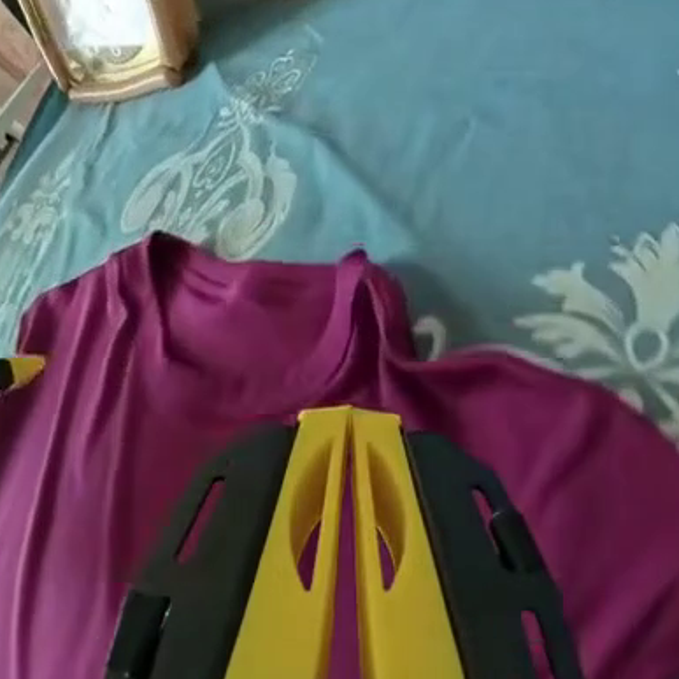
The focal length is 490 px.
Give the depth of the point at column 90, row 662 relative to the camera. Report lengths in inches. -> 11.2
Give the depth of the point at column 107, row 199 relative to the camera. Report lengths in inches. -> 22.0
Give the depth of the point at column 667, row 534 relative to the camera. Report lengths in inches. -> 6.9
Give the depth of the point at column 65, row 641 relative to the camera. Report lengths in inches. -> 11.9
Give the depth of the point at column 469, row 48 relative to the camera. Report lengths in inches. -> 14.8
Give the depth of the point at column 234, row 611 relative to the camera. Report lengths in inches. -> 2.6
